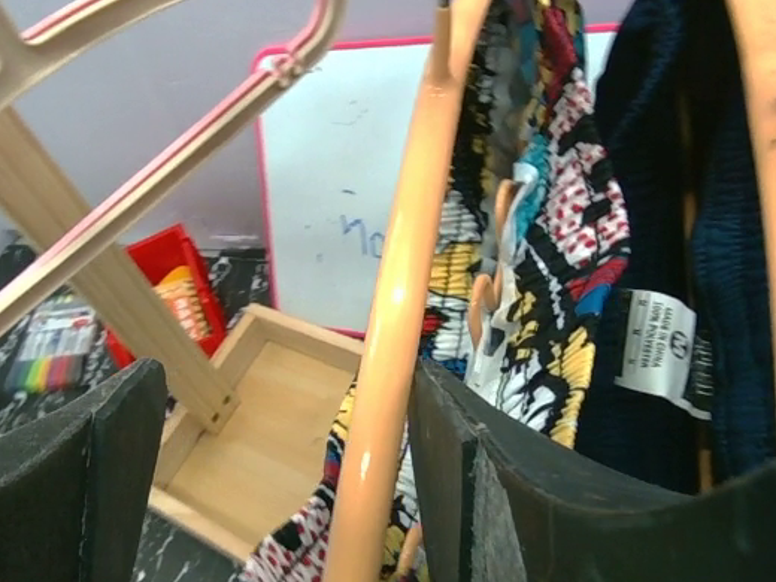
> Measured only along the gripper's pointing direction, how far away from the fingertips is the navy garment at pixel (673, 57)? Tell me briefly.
0.106 metres more.
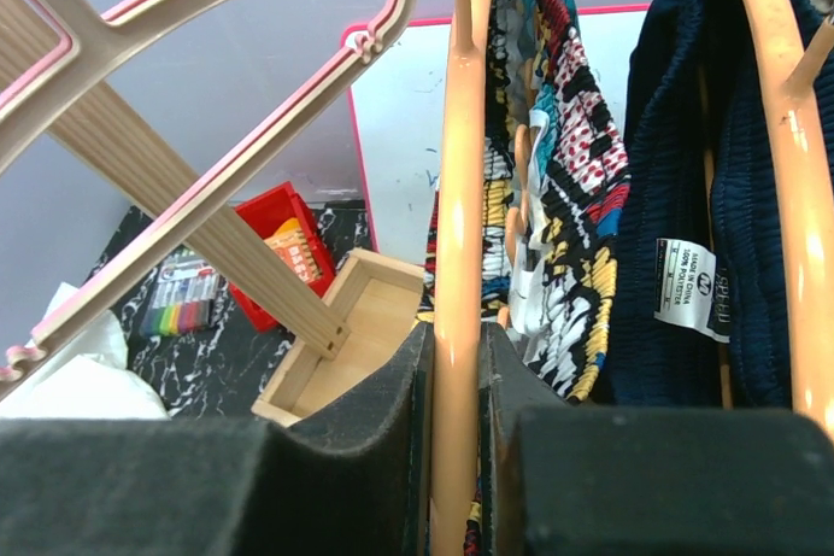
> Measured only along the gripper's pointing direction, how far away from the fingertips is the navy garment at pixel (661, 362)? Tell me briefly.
0.031 metres more.
